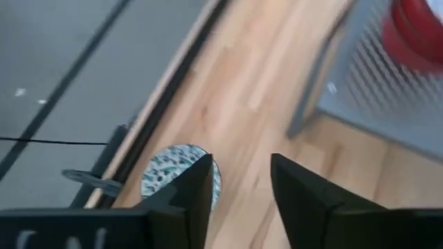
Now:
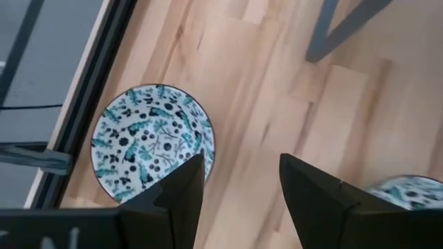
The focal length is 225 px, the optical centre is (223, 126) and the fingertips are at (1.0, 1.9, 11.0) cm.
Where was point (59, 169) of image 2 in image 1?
[112, 192]
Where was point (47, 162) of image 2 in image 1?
[104, 186]
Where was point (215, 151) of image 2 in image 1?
[220, 191]
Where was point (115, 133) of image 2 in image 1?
[156, 172]
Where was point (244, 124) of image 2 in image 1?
[242, 175]
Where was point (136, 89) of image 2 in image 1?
[175, 146]
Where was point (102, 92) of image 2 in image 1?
[147, 143]
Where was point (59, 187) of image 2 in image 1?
[109, 205]
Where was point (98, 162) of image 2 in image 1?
[144, 190]
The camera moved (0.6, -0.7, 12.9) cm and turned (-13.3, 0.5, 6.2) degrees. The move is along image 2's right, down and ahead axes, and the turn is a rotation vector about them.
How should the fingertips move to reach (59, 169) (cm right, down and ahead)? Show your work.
Match in image 1: (112, 192)
Lens distortion: small
Corrected for the turn = (112, 192) rotated by (13.3, -0.5, -6.2) degrees = (119, 149)
Parallax in x = 119 − 59 = 60 px
Pixels from centre = 119 − 223 = -104 px
Depth = (focal length × move right − pixels from centre × move ahead) / parallax = (225 × 0.6 − (-104) × 12.9) / 60 = (135 − (-1341.6)) / 60 = 1476.6 / 60 = 24.6 cm
Right of the camera ≈ -18.1 cm
Down from the camera ≈ 4.8 cm
From the fingertips = (right, down, depth) − fingertips = (-18.1, 4.8, 24.6) − (1.0, 1.9, 11.0) = (-19.1, 2.9, 13.6) cm
Between the fingers? no
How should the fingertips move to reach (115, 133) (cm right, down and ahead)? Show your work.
Match in image 1: (156, 172)
Lens distortion: small
Corrected for the turn = (156, 172) rotated by (13.3, -0.5, -6.2) degrees = (158, 126)
Parallax in x = 158 − 115 = 43 px
Pixels from centre = 158 − 223 = -65 px
Depth = (focal length × move right − pixels from centre × move ahead) / parallax = (225 × 0.6 − (-65) × 12.9) / 43 = (135 − (-838.5)) / 43 = 973.5 / 43 = 22.6 cm
Right of the camera = (x − centre x) × depth / focal length = (115 − 223) × 22.6 / 225 = -10.8 cm
Down from the camera = (y − centre y) × depth / focal length = (133 − 126) × 22.6 / 225 = 0.7 cm
From the fingertips = (right, down, depth) − fingertips = (-10.8, 0.7, 22.6) − (1.0, 1.9, 11.0) = (-11.8, -1.2, 11.6) cm
Between the fingers? no
